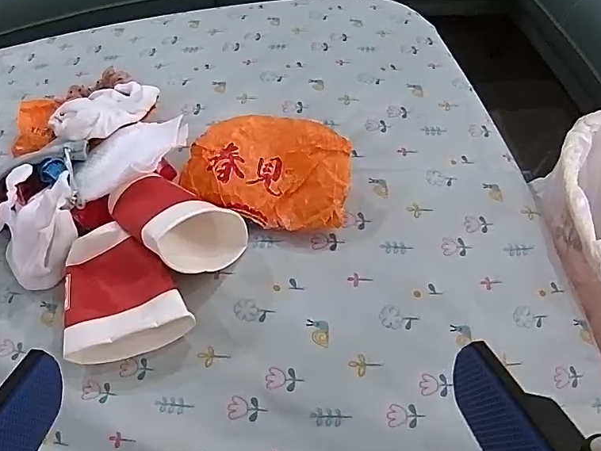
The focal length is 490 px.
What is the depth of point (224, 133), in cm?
39.0
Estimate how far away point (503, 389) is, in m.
0.087
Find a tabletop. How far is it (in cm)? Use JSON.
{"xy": [331, 326], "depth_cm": 31.6}
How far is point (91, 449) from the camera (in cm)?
27.3
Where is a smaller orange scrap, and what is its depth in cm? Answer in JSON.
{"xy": [29, 123], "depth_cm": 44.3}
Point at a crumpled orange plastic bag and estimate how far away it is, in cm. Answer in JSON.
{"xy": [273, 179], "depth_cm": 37.6}
